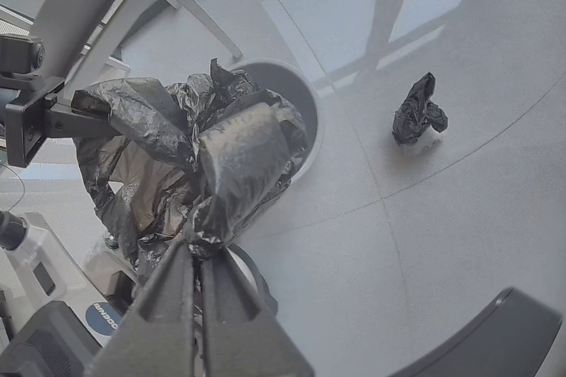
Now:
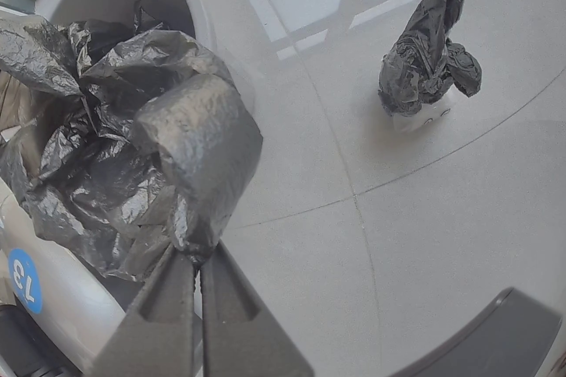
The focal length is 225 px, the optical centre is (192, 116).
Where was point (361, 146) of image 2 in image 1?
[384, 166]
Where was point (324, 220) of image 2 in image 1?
[363, 216]
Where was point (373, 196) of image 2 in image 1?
[394, 199]
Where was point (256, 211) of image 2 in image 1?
[317, 213]
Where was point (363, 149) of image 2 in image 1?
[386, 168]
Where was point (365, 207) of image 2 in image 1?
[389, 206]
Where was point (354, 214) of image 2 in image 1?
[382, 211]
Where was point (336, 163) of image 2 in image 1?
[369, 178]
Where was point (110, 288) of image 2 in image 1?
[239, 256]
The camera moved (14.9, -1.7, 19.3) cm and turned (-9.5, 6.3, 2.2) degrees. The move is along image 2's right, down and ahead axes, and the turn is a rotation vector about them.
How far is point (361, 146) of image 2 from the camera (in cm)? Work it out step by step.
Match in image 1: (384, 166)
Lens distortion: too large to triangulate
Depth by eye: about 27.9 cm
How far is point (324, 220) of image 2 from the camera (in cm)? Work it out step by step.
Match in image 1: (363, 216)
Lens distortion: too large to triangulate
Depth by eye: about 29.9 cm
